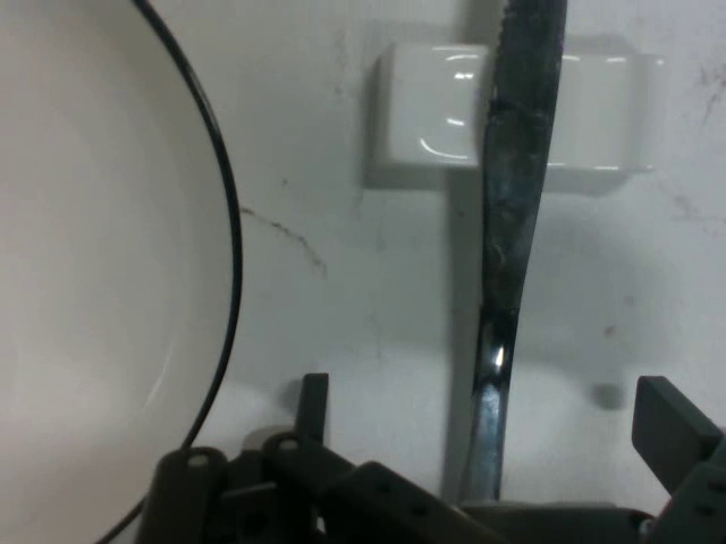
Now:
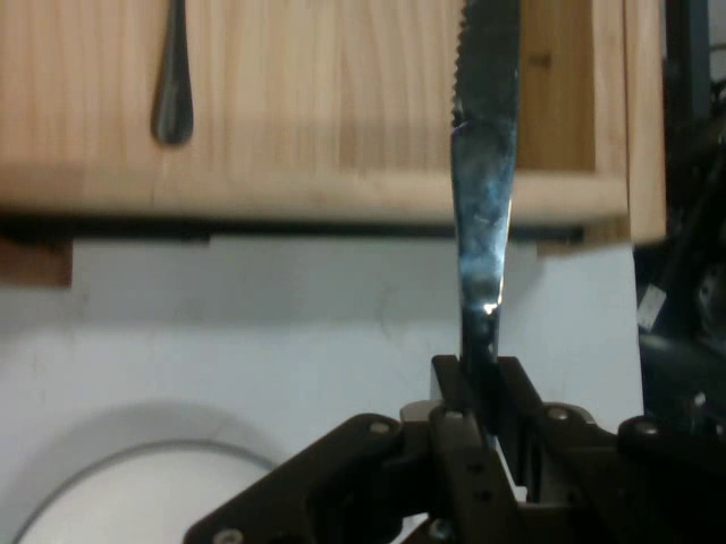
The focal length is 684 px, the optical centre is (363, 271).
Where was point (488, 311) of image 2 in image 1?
moved
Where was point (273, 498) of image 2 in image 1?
on the gripper
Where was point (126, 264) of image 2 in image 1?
out of view
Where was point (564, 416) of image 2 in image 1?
on the gripper
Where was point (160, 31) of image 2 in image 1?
out of view
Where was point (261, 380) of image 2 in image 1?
out of view
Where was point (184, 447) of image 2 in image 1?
out of view
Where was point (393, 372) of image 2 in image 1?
out of view
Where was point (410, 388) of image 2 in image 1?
out of view
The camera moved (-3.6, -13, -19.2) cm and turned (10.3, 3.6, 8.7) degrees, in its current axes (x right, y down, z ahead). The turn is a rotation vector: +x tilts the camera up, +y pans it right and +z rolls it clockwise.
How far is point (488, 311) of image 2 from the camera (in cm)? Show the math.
Match in image 1: it moved, so can't triangulate
Depth by eye ~ 16.9 cm
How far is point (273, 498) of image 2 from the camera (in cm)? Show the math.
Match in image 1: it moves with the camera, so can't triangulate
Depth by eye ~ 11.0 cm
